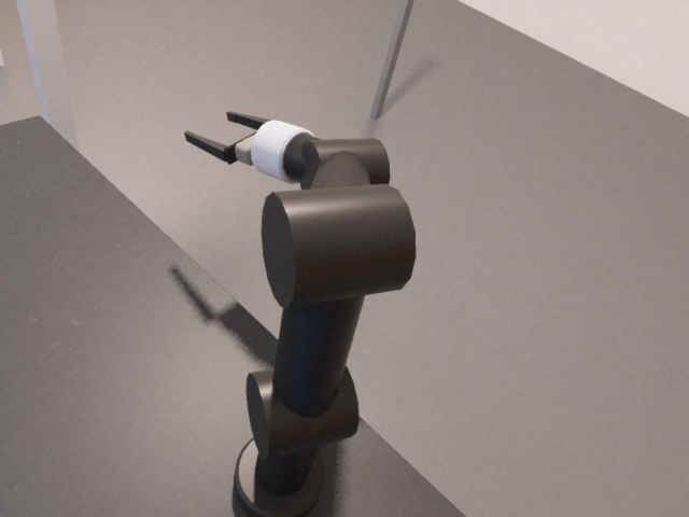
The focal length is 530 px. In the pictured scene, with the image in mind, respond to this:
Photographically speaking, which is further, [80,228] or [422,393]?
[422,393]

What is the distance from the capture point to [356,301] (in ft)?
1.23

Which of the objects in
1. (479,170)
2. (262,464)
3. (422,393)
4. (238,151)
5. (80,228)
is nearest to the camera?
(262,464)

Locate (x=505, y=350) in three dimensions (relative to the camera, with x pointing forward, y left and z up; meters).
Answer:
(1.874, -0.571, -0.327)

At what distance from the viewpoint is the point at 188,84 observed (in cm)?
266.1

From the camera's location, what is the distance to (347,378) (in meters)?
0.48

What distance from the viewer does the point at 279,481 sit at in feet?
1.79

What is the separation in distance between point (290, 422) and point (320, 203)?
8.27 inches

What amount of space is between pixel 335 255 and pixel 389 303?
160.5 cm

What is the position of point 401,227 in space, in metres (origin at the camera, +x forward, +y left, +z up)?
(0.345, -0.037, 0.020)

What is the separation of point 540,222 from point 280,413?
2.26m

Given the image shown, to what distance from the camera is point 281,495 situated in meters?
0.57

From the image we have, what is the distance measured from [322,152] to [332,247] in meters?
0.28

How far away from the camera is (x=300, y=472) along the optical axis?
1.763ft

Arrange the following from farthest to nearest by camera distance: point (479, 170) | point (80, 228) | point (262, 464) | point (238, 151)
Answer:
1. point (479, 170)
2. point (80, 228)
3. point (238, 151)
4. point (262, 464)

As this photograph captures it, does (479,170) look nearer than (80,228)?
No

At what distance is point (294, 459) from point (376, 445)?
0.20 m

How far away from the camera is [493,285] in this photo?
6.877 feet

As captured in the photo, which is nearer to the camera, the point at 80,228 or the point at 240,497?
the point at 240,497

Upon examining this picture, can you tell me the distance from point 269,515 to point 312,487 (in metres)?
0.06

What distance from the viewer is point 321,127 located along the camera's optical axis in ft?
8.66

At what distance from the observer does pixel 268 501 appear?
566mm

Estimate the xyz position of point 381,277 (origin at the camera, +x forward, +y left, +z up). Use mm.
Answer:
(349, -25, -12)
